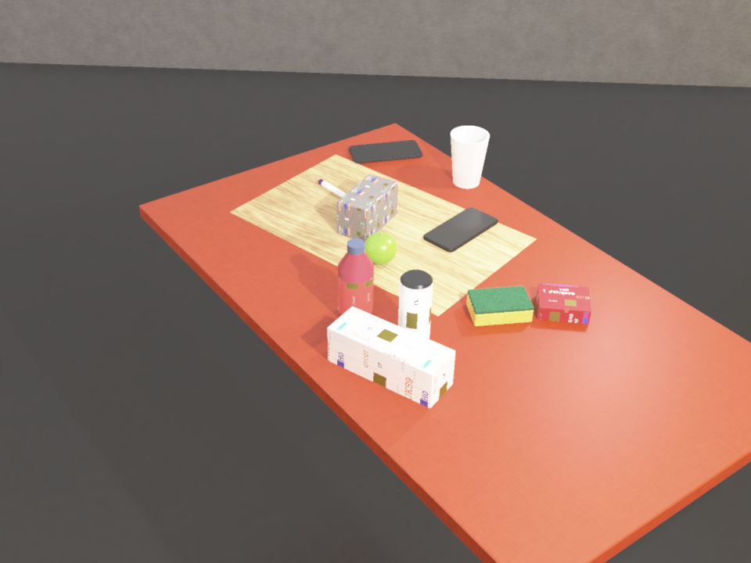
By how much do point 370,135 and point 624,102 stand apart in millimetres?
2611

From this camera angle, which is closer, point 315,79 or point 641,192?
point 641,192

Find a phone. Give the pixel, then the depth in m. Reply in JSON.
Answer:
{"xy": [385, 152], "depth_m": 2.136}

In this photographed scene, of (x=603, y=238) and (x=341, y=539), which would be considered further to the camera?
(x=603, y=238)

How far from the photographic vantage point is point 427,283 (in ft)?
4.995

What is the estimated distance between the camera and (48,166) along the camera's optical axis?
3.914 m

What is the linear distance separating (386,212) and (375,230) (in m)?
0.045

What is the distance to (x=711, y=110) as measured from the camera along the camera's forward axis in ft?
14.569

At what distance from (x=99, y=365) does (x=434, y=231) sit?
4.811 feet

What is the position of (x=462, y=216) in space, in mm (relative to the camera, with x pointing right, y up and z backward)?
(175, 129, -1921)

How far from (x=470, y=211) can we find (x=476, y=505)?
0.761 m

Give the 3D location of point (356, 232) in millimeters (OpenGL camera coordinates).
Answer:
(-37, 94, -1851)

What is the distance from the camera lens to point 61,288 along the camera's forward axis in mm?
3241

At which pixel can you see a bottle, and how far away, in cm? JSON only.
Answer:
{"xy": [355, 279], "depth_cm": 158.9}

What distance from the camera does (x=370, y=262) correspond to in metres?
1.601

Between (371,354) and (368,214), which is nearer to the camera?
(371,354)

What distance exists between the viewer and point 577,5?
4.459 meters

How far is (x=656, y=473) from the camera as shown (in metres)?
1.382

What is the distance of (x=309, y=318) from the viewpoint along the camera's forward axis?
166.0 cm
